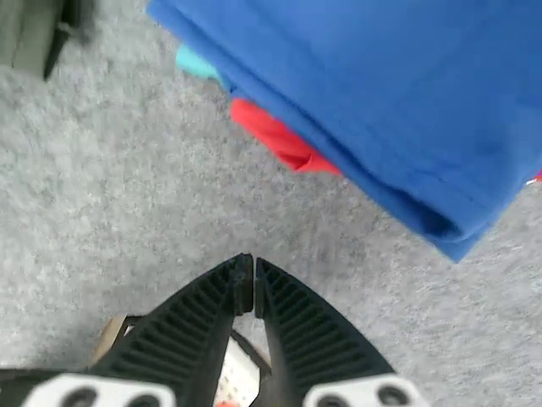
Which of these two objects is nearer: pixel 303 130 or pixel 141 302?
pixel 303 130

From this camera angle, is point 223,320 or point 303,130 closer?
point 223,320

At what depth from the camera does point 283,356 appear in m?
0.089

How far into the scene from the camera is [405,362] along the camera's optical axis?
0.271m

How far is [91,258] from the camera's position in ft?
0.798

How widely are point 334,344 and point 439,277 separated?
0.176m

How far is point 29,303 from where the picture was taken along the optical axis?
263mm

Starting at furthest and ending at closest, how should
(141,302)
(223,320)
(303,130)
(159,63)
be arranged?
(141,302)
(159,63)
(303,130)
(223,320)

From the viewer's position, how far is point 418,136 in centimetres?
13.1

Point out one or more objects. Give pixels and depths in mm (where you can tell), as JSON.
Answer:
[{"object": "teal shirt", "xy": [196, 64]}, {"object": "red shirt", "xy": [284, 142], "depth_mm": 170}, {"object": "blue shirt", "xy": [356, 94]}]

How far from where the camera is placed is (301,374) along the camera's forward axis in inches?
3.24

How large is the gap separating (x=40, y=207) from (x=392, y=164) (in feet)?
0.667

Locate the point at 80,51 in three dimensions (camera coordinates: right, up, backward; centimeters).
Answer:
(-9.2, 7.3, -19.0)

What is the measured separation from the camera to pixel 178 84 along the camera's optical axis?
0.195m

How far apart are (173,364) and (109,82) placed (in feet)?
0.522

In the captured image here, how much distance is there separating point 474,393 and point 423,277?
0.384 feet

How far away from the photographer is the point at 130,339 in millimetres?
88

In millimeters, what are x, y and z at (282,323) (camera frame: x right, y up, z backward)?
(4, -32, -100)
